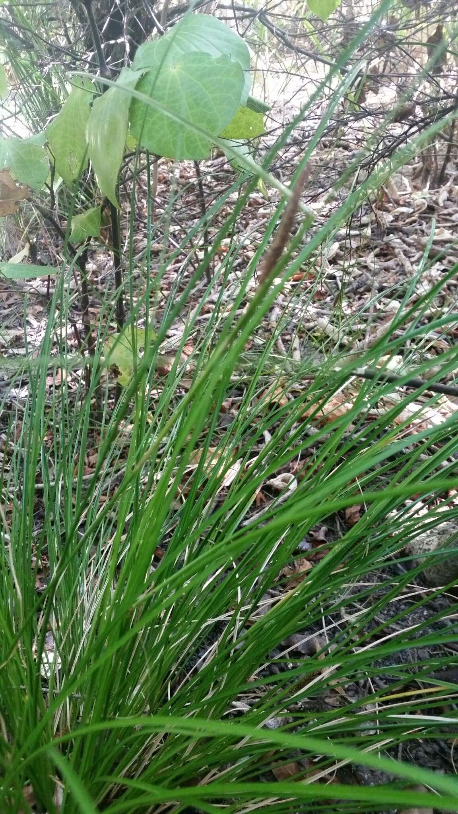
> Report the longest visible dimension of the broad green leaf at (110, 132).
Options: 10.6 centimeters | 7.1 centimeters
10.6 centimeters
